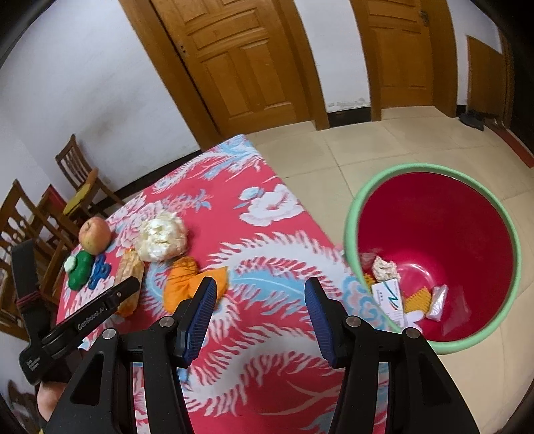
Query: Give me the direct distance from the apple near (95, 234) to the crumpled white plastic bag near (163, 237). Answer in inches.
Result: About 8 in
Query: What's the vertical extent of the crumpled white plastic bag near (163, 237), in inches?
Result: About 2 in
